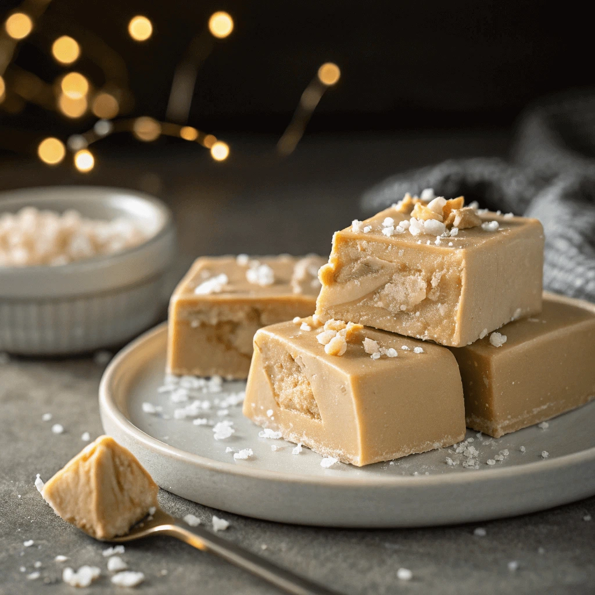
> How far from the surface at [403, 309] is the fudge square at [434, 271] (centimetres)?
1.2 centimetres
> If I'm looking through this camera, how far away is the fudge square at [434, 271] (centimetres)?
26.7 centimetres
> How far is the surface at [433, 287] from me, looking through this camera (centimetres)?
26.8 centimetres
> Could you estimate how far the surface at [229, 432] is from the camera (centimetres)?
27.7 centimetres
